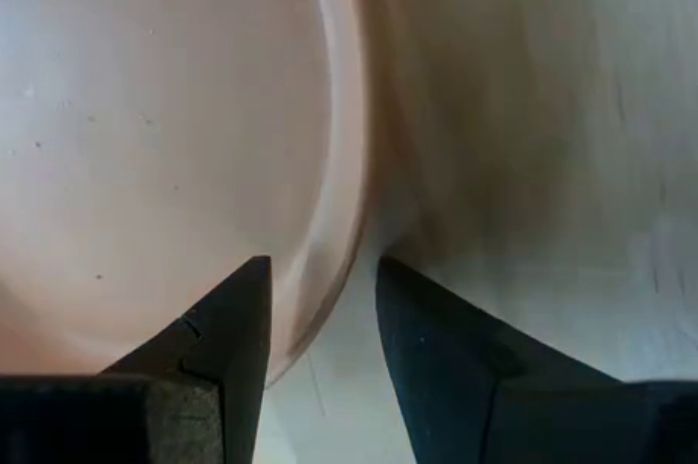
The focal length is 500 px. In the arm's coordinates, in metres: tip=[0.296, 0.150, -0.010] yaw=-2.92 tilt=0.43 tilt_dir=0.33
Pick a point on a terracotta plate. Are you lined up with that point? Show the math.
Terracotta plate: pixel (86, 128)
Spot straight below the gripper: (332, 279)
Error right in the picture ≈ -0.064 m
Error up in the picture ≈ 0.028 m
Picture right, in the arm's axes = (cos(yaw), sin(yaw)) = (cos(-2.92), sin(-2.92)) = (-0.976, -0.220)
Picture up, in the arm's axes = (-sin(yaw), cos(yaw)) = (0.220, -0.976)
Move = error right × picture right + error up × picture up = -0.064 × (-0.976, -0.220) + 0.028 × (0.220, -0.976) = (0.069, -0.013) m
Goal = tip + move = (0.296, 0.150) + (0.069, -0.013) = (0.365, 0.137) m
Distance to move = √(0.069² + (-0.013)²) = 0.070 m
Lined up (within 0.02 m)? 0.070 ≥ 0.02, so no
